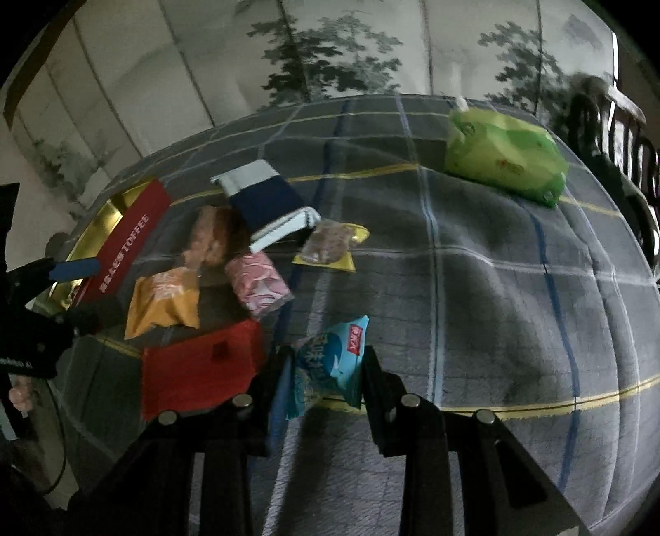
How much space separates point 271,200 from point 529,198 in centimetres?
26.1

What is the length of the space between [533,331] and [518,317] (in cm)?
1.6

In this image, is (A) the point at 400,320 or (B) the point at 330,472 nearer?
(B) the point at 330,472

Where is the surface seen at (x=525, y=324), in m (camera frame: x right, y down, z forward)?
(0.137, 0.027, 0.131)

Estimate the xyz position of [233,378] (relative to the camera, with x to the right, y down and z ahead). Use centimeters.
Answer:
(-5.7, 5.9, 14.4)

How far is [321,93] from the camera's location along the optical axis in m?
0.803

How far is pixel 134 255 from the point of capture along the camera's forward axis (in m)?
0.272

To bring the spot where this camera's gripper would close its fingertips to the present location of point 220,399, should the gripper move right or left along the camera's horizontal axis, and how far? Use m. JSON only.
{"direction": "left", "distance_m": 0.067}

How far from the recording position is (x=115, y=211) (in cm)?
35.6

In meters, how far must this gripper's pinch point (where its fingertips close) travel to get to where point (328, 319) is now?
0.040

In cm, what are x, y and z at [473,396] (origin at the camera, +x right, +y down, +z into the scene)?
(8.7, 6.5, 12.0)

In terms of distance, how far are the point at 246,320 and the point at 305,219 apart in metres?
0.089

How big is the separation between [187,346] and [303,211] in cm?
13.5

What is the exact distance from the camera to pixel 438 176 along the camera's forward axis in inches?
8.43

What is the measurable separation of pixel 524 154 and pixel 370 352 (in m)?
0.241

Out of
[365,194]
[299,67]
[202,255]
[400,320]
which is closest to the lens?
[400,320]

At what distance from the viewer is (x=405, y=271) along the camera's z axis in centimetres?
17.2

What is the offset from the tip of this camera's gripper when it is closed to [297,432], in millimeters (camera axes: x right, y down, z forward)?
(-17, 50, 0)

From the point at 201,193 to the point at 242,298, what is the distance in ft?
0.777

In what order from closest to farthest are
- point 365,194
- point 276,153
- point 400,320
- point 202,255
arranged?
point 400,320 → point 202,255 → point 365,194 → point 276,153

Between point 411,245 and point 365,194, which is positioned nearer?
point 411,245

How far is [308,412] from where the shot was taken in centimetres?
13.5

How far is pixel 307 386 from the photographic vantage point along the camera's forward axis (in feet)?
0.359

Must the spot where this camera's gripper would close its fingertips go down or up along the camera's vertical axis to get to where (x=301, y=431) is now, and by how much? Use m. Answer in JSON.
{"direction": "down", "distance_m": 0.049}

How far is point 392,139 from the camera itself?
29.3 centimetres

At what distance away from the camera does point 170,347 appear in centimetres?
16.5

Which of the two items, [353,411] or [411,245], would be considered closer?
[353,411]
